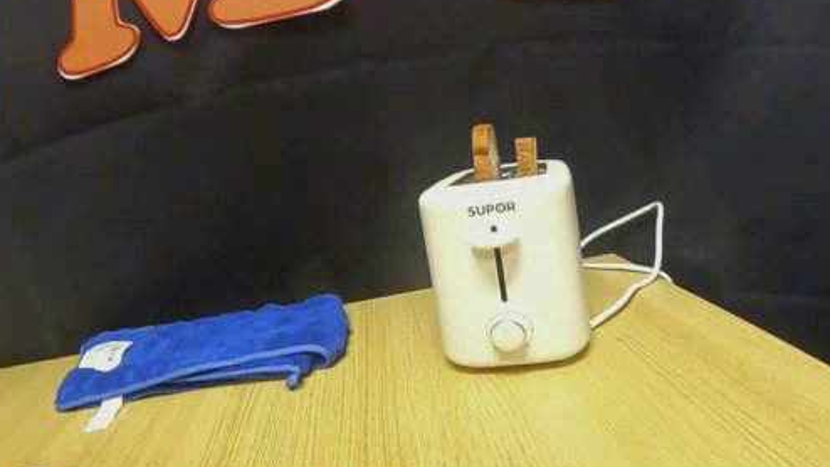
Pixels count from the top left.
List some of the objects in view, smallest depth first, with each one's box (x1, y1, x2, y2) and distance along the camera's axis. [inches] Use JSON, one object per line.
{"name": "white toaster", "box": [418, 160, 590, 368], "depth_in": 15.7}
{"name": "blue towel", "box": [55, 294, 348, 412], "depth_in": 20.4}

